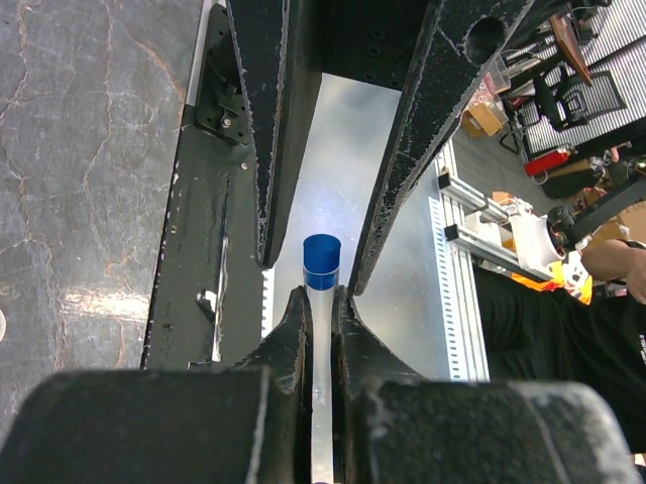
The camera sees the spot at <121, 343> at a depth of 329 millimetres.
The camera sees the spot at <554, 286> at a depth of 1110 millimetres.
The camera sees the tube located at <322, 260> at a depth of 130 millimetres.
The camera sees the spot at <287, 256> at a depth of 478 millimetres.
The camera sees the spot at <556, 45> at a depth of 2781 millimetres.
